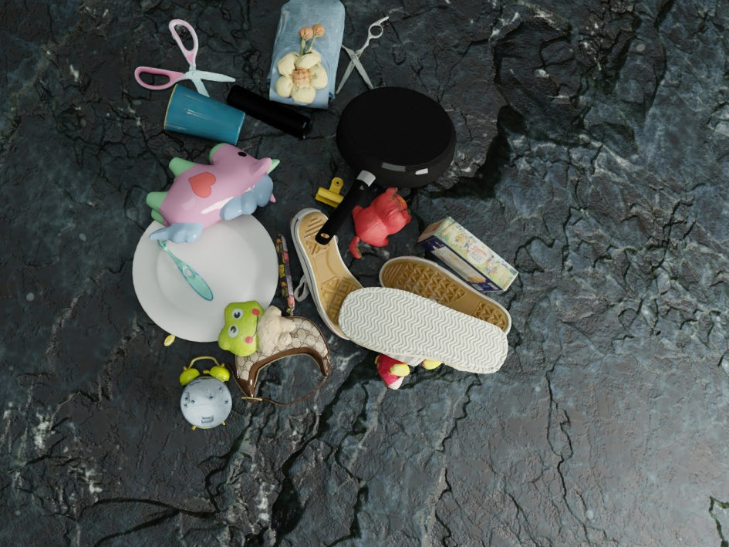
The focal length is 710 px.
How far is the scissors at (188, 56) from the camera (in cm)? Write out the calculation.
Opposite edges: (174, 19), (226, 82)
Real size parallel to the image plane ~ 14.1 cm
Size in the image = sqrt((226 - 174)**2 + (82 - 19)**2) = 82 px
Depth = focal length * real size / size in the image = 710 * 14.1 / 82 = 122.1 cm
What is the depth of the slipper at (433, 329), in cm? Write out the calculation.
Opposite edges: (341, 304), (506, 358)
Real size parallel to the image plane ~ 27.9 cm
Size in the image = sqrt((506 - 341)**2 + (358 - 304)**2) = 174 px
Depth = focal length * real size / size in the image = 710 * 27.9 / 174 = 113.8 cm
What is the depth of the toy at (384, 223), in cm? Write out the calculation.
Opposite edges: (349, 249), (410, 214)
Real size parallel to the image plane ~ 11.8 cm
Size in the image = sqrt((410 - 349)**2 + (249 - 214)**2) = 70 px
Depth = focal length * real size / size in the image = 710 * 11.8 / 70 = 119.7 cm
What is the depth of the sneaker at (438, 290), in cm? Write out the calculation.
Opposite edges: (381, 268), (511, 319)
Real size parallel to the image plane ~ 23.7 cm
Size in the image = sqrt((511 - 381)**2 + (319 - 268)**2) = 140 px
Depth = focal length * real size / size in the image = 710 * 23.7 / 140 = 120.2 cm
